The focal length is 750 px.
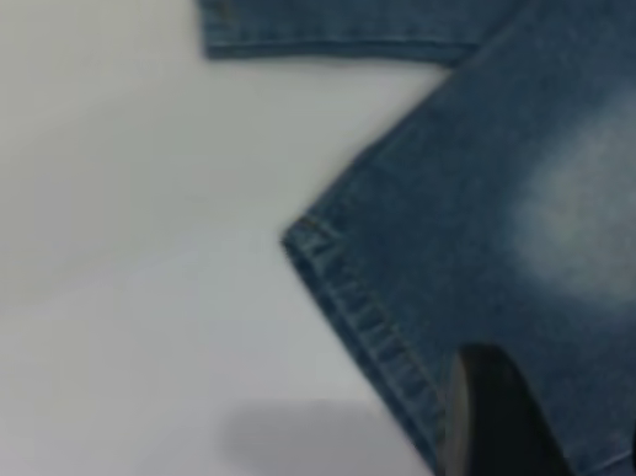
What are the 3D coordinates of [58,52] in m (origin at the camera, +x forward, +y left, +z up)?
(0.412, 0.143, 0.102)

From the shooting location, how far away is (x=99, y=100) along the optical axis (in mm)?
405

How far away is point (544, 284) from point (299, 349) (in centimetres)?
12.5

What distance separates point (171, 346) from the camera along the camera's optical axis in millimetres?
374

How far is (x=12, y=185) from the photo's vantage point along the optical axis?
39.4cm

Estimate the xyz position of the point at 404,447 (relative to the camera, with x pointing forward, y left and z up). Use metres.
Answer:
(0.364, -0.041, -0.100)

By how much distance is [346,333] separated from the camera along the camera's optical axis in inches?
14.77

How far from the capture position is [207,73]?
40.9cm

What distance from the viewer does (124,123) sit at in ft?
1.32

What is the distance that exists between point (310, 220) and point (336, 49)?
9.5 cm

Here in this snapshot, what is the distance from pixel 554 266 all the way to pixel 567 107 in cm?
8.4

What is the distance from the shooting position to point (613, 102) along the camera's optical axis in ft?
1.30

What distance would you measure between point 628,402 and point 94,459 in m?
0.30

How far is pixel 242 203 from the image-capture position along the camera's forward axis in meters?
0.39

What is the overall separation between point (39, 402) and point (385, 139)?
219mm

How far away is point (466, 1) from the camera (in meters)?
0.41

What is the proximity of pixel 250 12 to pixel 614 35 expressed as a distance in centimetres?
19.3

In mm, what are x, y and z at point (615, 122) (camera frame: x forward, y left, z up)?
(394, -152, 59)

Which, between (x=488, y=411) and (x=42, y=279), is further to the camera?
(x=42, y=279)

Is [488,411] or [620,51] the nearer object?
[488,411]
